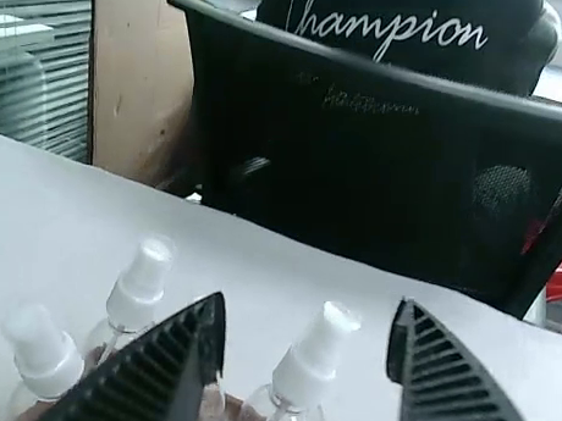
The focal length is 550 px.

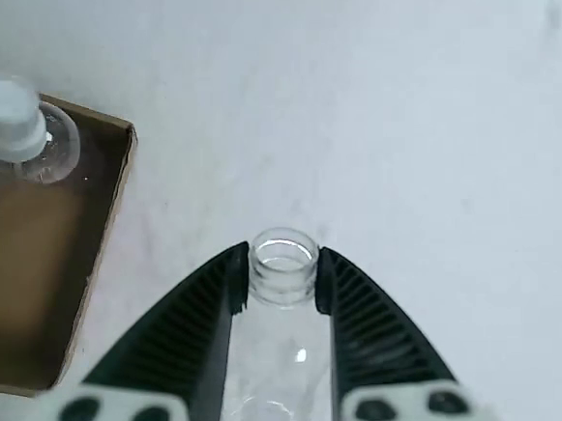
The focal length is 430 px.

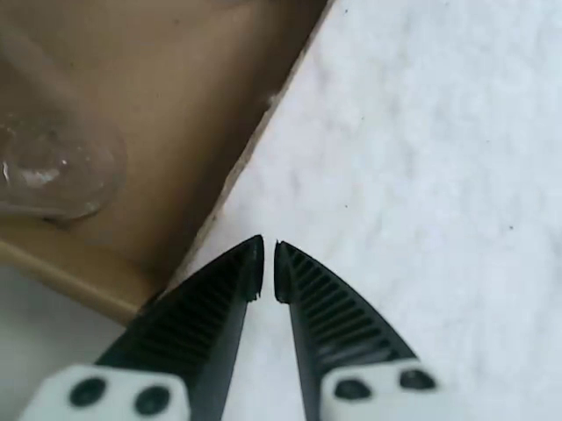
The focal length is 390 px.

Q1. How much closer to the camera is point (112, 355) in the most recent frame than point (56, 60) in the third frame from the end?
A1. 91.4 cm

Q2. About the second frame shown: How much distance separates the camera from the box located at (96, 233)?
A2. roughly 28.3 cm

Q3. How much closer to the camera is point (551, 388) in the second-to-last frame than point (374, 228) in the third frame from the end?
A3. 24.8 cm

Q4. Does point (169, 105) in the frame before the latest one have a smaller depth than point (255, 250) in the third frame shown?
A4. nope

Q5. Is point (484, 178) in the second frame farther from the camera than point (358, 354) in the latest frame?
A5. yep

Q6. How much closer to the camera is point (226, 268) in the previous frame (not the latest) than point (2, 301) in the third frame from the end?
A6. 27.1 cm

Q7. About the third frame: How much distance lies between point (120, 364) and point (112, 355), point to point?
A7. roughly 0.4 cm

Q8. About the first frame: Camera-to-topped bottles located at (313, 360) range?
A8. roughly 22.7 cm

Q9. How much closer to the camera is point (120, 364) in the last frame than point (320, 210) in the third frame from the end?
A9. 53.8 cm

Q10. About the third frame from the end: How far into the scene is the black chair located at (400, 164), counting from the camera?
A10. roughly 54.6 cm

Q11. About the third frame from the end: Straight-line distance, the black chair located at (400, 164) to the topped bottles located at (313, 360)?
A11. roughly 35.2 cm

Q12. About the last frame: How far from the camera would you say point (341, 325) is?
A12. roughly 9.6 cm

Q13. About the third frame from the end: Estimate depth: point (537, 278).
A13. roughly 58.3 cm

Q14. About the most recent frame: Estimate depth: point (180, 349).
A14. roughly 9.0 cm

